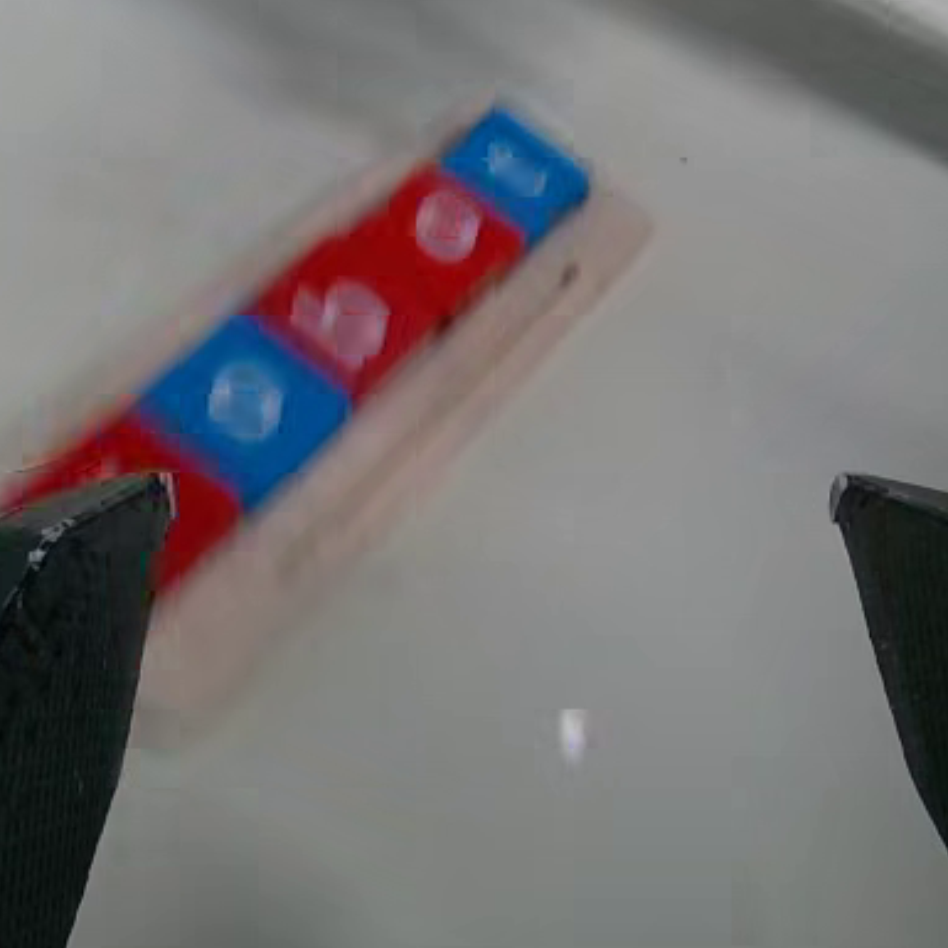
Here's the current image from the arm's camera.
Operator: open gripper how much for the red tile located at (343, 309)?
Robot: Looks like 3.1 cm.
